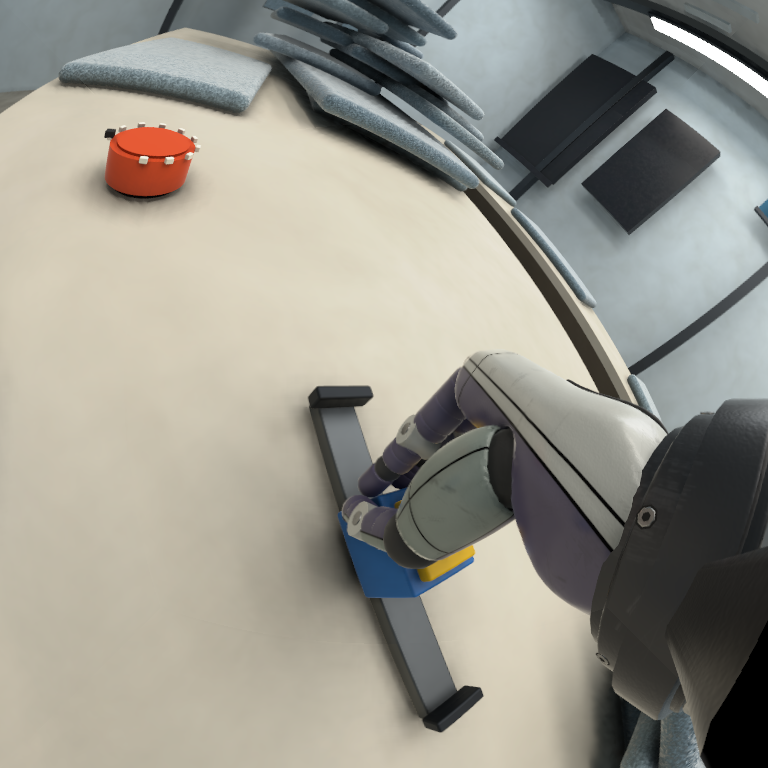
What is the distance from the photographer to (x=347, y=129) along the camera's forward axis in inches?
28.78

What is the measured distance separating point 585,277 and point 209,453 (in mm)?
3863

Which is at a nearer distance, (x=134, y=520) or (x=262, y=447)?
(x=134, y=520)

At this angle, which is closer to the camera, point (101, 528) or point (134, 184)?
point (101, 528)

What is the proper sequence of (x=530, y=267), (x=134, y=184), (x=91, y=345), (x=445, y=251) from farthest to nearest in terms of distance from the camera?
1. (x=530, y=267)
2. (x=445, y=251)
3. (x=134, y=184)
4. (x=91, y=345)

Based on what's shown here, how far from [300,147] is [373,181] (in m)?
0.160

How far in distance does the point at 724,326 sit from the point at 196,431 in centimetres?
375.3

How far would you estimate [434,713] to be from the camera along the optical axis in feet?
0.431

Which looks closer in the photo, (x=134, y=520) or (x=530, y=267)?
(x=134, y=520)

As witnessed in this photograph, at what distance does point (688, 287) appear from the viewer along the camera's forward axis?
2.145m

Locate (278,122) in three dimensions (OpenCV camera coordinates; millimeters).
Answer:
(-214, -531, 501)

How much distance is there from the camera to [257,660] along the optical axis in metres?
0.122

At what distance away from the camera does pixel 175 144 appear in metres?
0.215

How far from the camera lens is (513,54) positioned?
91.01 inches

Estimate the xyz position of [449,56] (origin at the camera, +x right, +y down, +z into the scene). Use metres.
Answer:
(0.725, -3.625, 2.323)

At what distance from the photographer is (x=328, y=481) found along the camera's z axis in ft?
0.683

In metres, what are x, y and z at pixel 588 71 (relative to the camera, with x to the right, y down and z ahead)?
(2.579, -3.941, 2.227)

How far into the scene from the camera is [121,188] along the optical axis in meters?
0.197

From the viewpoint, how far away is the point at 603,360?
115.8 cm

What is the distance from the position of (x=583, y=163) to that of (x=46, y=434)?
457.7 centimetres

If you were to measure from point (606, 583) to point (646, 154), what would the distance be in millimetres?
4140

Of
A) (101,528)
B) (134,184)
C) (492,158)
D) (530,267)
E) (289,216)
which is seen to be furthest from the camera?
(530,267)

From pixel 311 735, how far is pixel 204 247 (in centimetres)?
36.3
